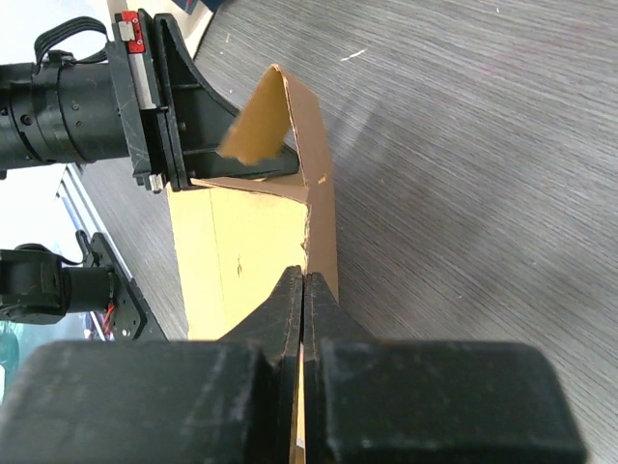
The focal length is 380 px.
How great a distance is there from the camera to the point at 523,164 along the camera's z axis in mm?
231

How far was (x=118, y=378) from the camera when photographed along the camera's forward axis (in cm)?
3.2

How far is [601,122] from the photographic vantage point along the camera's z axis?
0.684 ft

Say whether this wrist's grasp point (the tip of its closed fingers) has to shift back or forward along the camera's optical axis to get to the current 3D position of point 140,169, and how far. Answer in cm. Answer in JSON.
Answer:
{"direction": "forward", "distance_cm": 6.5}

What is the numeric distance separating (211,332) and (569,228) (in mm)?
264

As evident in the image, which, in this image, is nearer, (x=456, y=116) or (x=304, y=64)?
(x=456, y=116)

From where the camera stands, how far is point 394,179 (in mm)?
285

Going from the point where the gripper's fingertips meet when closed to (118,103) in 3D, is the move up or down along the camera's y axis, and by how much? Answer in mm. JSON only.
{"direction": "up", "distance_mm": 89}

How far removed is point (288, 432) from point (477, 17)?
11.30 inches

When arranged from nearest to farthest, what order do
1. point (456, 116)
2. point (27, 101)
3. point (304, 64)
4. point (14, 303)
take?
point (27, 101)
point (456, 116)
point (304, 64)
point (14, 303)

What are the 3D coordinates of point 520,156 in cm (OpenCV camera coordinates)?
(13.0, -4.7, 23.2)

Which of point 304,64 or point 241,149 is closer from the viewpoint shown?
point 241,149

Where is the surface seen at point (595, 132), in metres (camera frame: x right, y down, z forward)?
(0.160, -0.055, 0.210)

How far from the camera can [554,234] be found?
0.218m

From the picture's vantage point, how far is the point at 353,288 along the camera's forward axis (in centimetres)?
30.0

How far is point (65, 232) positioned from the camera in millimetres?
689

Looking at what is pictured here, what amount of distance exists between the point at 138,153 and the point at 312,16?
23.2cm

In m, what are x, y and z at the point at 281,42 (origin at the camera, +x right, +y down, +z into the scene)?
(-0.029, -0.188, 0.374)

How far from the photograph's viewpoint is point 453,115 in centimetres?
26.1

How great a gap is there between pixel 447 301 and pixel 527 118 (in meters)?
0.126

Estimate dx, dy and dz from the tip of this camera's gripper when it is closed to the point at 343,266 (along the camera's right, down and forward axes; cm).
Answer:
(2.9, 1.0, 15.7)

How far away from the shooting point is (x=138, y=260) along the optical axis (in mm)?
515

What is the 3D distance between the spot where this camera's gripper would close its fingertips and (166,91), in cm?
14.0

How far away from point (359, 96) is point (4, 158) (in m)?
0.246

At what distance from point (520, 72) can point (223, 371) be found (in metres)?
0.271

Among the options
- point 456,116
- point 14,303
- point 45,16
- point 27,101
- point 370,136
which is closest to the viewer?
point 27,101

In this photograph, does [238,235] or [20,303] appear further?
[20,303]
